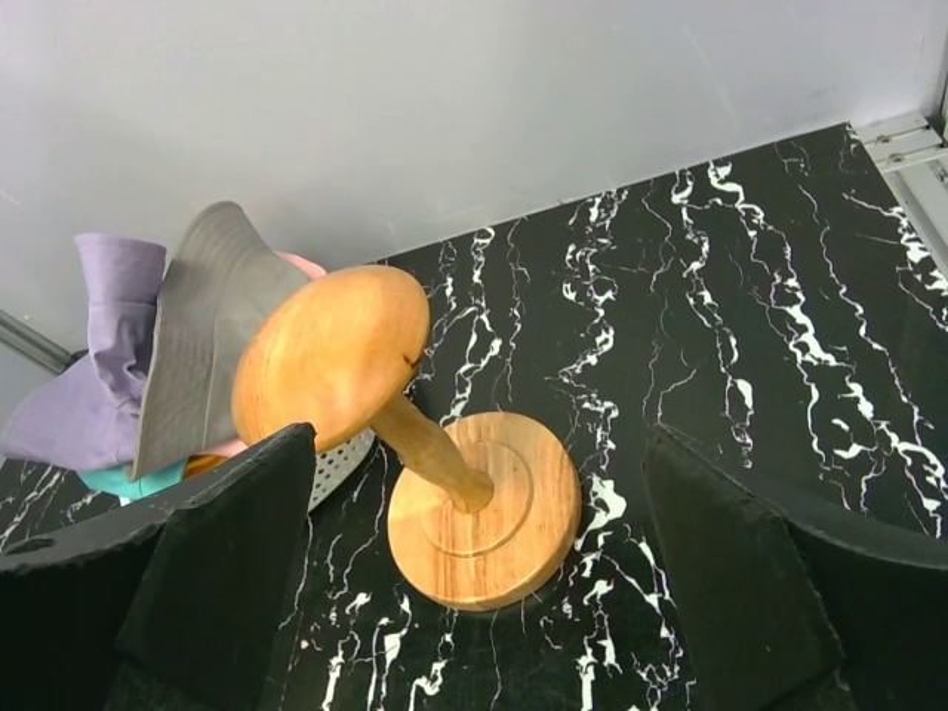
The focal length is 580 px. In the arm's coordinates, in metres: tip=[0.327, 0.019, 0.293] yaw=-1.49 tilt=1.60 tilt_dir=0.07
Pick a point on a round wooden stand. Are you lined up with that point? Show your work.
Round wooden stand: at (485, 496)
Spot straight below the gripper: (664, 684)
Offset right in the picture ≈ -0.097 m
Offset up in the picture ≈ 0.125 m
Picture right, in the arm's axes = (cos(yaw), sin(yaw)) = (cos(-1.49), sin(-1.49)) = (0.081, -0.997)
Picture up, in the arm's axes = (-sin(yaw), cos(yaw)) = (0.997, 0.081)
Move = offset right × picture right + offset up × picture up = -0.097 × (0.081, -0.997) + 0.125 × (0.997, 0.081) = (0.117, 0.107) m
New position = tip + move = (0.327, 0.019) + (0.117, 0.107) = (0.444, 0.126) m
Distance to move = √(0.117² + 0.107²) = 0.159 m
Lined up (within 0.02 m)? 0.159 ≥ 0.02, so no
